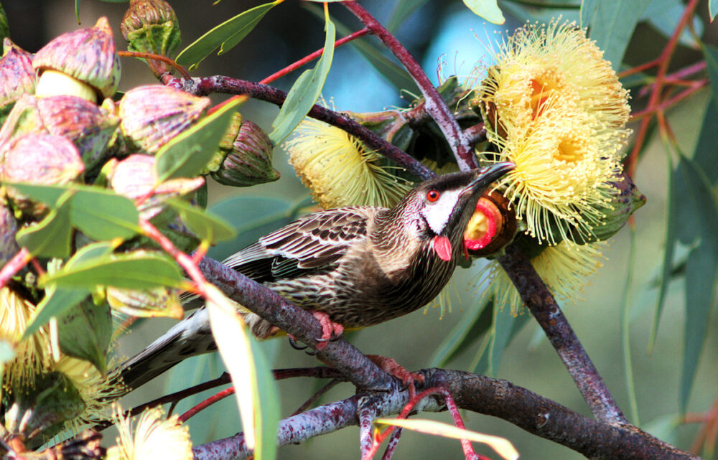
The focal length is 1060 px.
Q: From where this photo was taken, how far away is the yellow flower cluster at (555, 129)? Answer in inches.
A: 27.3 inches.
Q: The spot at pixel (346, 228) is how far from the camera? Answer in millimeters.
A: 829 millimeters.
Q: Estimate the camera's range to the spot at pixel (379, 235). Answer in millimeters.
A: 810 millimeters.
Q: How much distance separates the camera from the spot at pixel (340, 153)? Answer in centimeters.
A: 77.5 centimeters.
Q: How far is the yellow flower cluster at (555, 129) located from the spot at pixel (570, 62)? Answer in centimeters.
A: 5.8 centimeters.
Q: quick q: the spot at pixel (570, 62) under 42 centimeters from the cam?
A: No.
